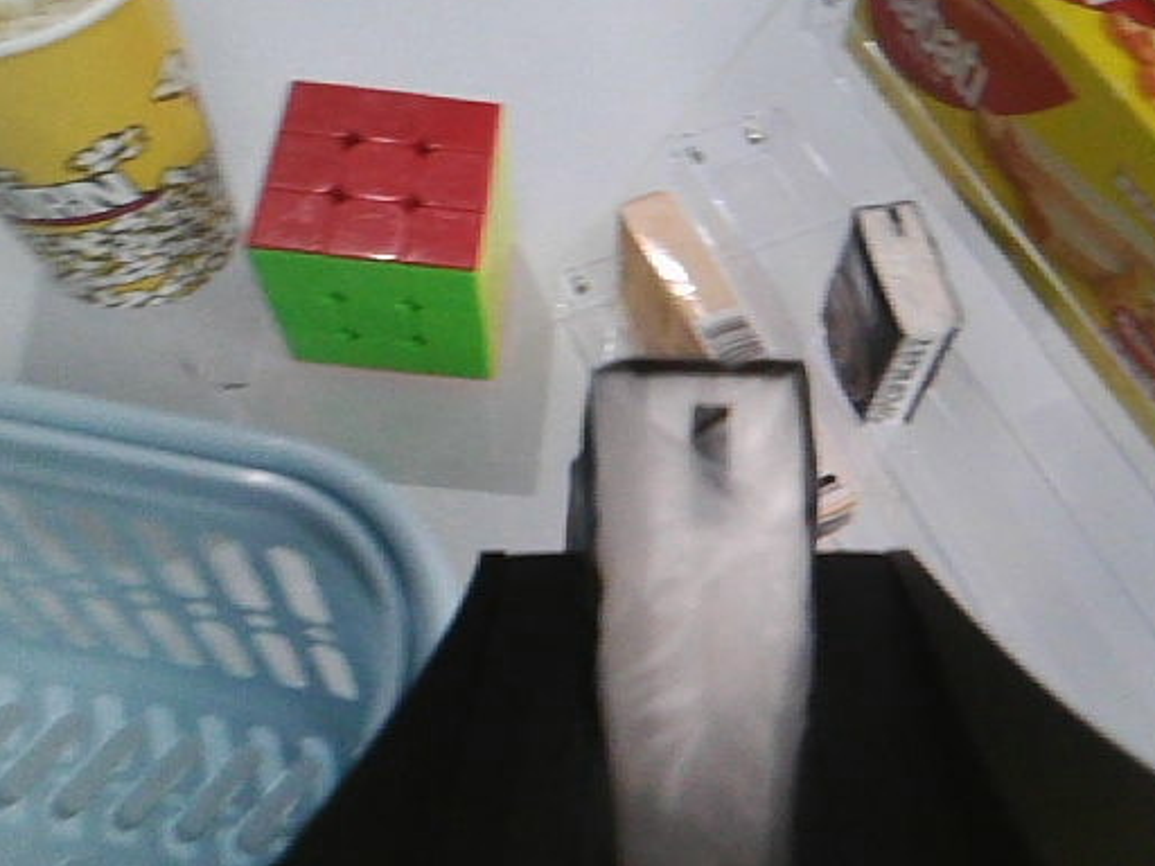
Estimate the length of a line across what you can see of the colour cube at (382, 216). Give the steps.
Real size: about 11.9 cm
Edges: (366, 367), (396, 93)
Size in pixels = sqrt((396 - 366)^2 + (367 - 93)^2) = 276 px
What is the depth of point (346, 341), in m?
0.477
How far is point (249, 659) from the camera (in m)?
0.386
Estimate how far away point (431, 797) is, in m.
0.081
